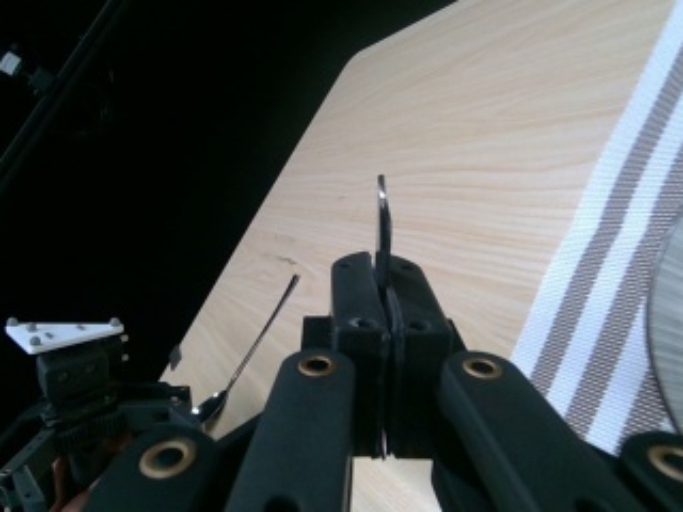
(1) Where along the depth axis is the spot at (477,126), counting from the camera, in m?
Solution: Roughly 0.358 metres from the viewpoint.
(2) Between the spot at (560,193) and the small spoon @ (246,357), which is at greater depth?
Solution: The small spoon @ (246,357), by depth.
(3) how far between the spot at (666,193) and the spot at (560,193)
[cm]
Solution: Roughly 5.5 centimetres in a straight line.
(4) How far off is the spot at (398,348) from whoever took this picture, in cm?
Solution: Roughly 8.0 centimetres.
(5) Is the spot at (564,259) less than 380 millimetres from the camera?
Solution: Yes.
